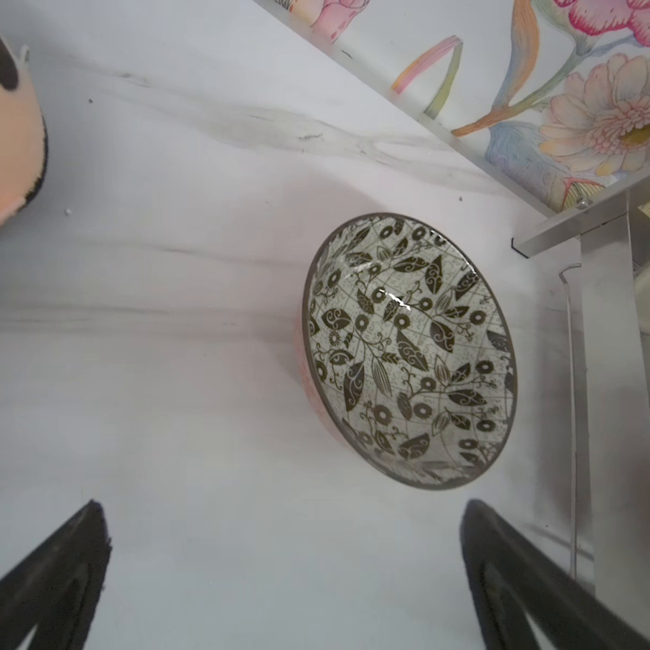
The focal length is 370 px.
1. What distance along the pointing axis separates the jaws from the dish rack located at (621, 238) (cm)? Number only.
17.4
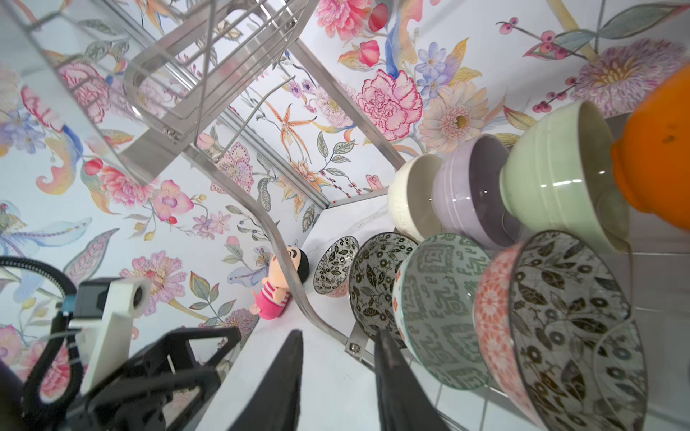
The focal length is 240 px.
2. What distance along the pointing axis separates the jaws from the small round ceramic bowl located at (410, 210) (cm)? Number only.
18.7
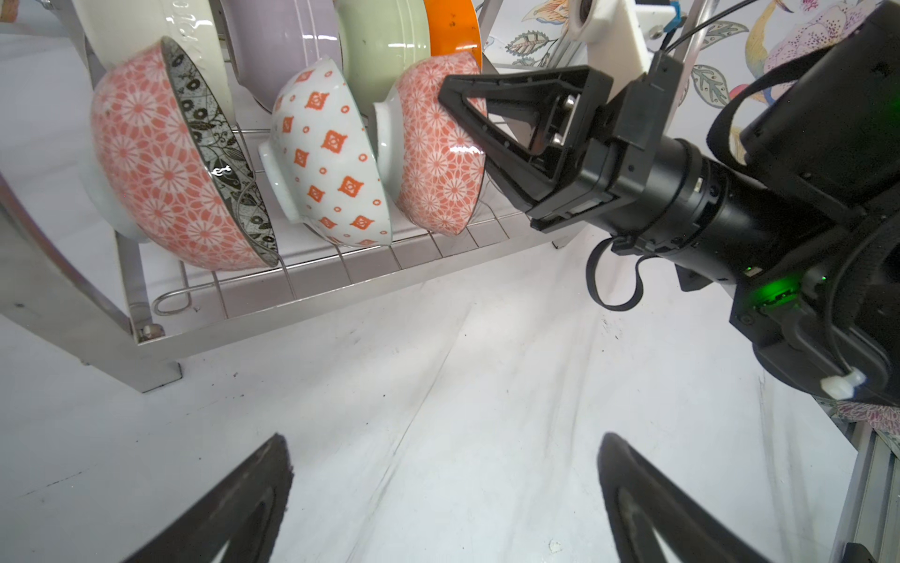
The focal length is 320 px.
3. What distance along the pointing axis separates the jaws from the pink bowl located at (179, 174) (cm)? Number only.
7.6
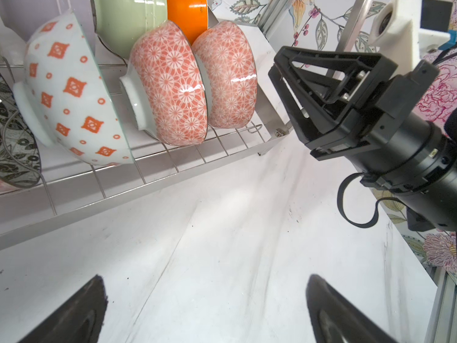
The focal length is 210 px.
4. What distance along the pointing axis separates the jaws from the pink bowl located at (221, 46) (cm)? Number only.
14.9
